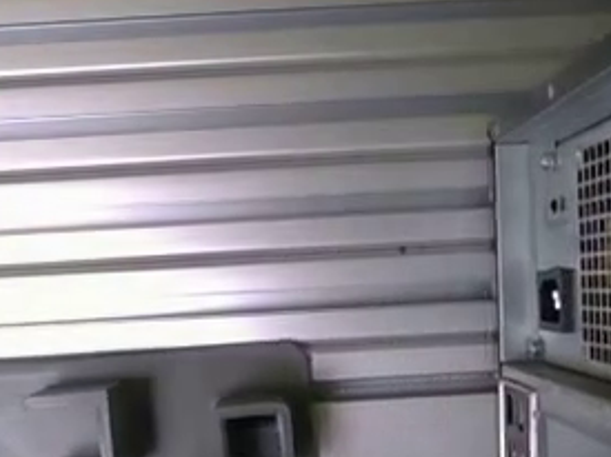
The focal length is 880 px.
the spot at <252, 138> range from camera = 37.6 cm
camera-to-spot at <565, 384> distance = 29.0 cm
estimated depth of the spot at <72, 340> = 36.9 cm
